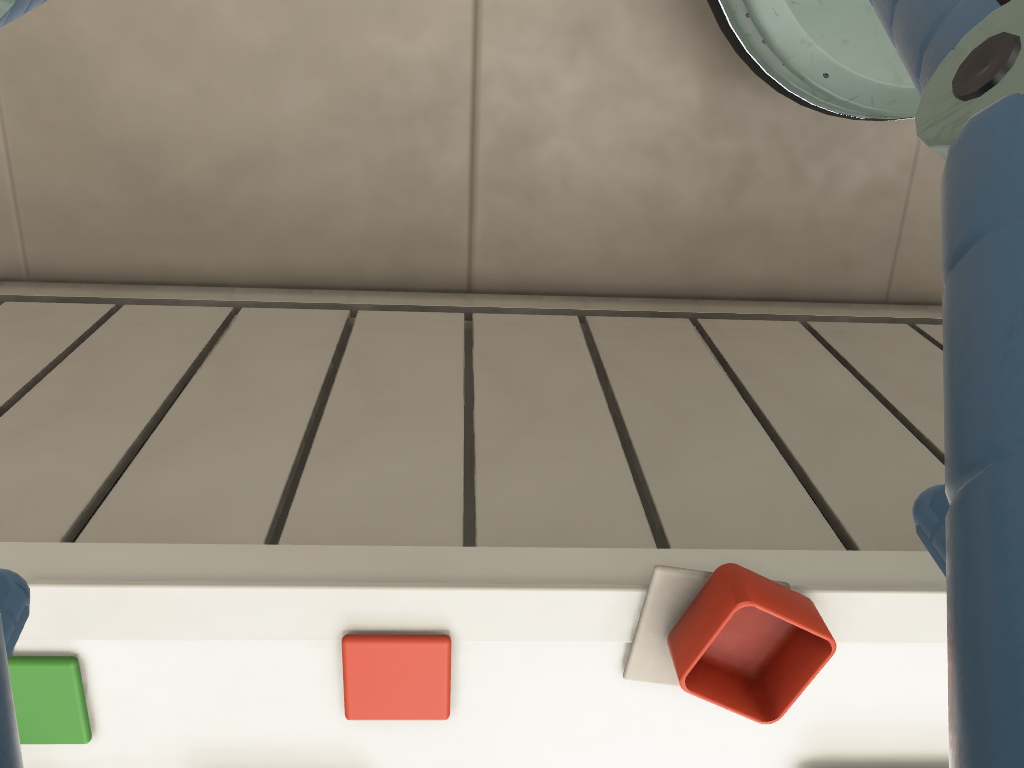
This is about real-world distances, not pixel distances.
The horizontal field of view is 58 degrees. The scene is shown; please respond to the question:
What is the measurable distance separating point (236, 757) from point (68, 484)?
30.0cm

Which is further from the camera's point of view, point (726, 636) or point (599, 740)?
point (599, 740)

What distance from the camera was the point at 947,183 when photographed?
6.8cm

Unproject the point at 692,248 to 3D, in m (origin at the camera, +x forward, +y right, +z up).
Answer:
(1.281, 0.251, 0.188)

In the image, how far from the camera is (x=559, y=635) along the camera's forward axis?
0.56 m

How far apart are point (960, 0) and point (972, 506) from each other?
50 millimetres

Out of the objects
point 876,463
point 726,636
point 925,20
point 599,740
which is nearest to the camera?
point 925,20

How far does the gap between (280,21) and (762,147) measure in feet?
2.11

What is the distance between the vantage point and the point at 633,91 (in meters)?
1.20

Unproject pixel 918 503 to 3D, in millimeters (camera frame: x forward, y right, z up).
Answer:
(189, 83, -24)

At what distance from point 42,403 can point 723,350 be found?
0.75 meters

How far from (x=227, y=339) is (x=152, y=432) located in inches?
8.55

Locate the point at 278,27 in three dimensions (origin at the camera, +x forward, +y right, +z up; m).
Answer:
(1.146, -0.290, 0.443)

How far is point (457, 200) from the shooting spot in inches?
48.82

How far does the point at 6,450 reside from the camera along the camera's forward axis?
2.669ft

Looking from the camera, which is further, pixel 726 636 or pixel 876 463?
pixel 876 463

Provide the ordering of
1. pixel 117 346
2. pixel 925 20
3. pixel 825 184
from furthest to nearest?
1. pixel 825 184
2. pixel 117 346
3. pixel 925 20

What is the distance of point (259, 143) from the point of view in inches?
47.23

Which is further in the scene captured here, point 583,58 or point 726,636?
point 583,58

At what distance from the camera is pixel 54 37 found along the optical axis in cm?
113.9

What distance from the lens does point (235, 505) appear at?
74.4cm

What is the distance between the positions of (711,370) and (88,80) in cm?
85.2

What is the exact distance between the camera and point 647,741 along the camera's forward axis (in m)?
0.60
